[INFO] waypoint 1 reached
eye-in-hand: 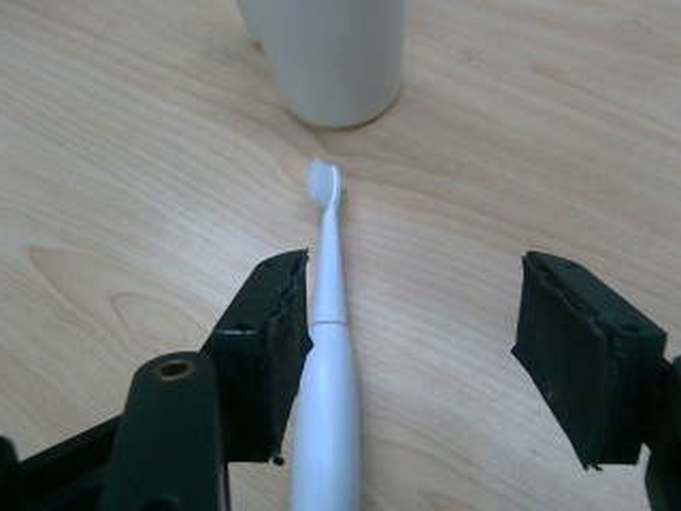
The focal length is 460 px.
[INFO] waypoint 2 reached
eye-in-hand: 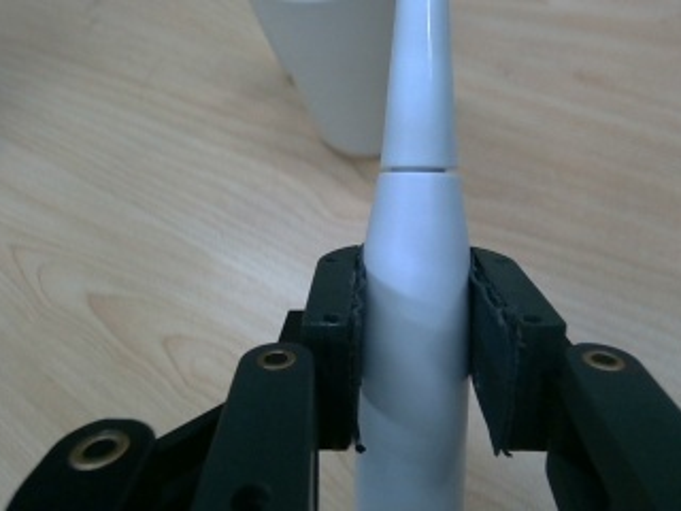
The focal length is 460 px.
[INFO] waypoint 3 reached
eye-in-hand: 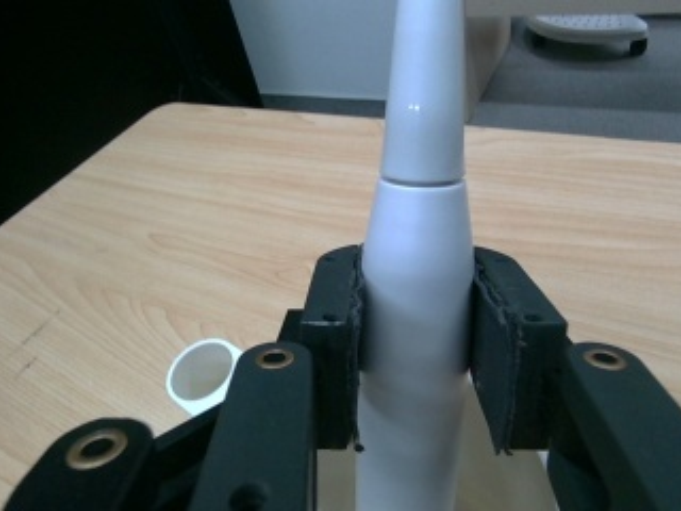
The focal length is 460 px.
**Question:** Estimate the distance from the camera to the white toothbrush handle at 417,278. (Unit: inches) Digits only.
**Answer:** 3.3

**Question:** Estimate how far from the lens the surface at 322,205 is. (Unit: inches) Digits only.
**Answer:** 13.5

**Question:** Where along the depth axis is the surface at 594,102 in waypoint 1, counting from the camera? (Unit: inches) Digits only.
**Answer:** 9.4

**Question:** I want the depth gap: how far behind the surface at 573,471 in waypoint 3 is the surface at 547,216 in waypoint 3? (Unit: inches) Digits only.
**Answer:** 8.7

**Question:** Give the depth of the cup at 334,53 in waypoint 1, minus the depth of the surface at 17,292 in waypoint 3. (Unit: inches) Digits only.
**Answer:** -5.8

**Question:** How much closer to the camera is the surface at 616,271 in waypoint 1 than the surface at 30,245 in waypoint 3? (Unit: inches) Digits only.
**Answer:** 7.7

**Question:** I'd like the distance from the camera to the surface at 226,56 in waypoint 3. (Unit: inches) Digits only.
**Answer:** 55.4

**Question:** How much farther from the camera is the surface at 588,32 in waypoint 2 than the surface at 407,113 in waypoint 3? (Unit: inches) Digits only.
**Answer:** 6.7

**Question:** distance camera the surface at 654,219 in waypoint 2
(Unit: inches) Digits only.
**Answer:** 7.7

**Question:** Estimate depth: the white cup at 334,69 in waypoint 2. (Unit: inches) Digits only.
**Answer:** 7.7

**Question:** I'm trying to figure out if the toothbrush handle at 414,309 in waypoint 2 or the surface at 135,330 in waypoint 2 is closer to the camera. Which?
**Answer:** toothbrush handle at 414,309 in waypoint 2

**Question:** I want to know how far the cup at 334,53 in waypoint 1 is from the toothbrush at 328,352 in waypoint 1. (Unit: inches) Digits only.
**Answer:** 5.1

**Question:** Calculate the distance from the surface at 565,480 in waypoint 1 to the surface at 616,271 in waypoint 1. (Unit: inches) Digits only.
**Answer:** 3.6

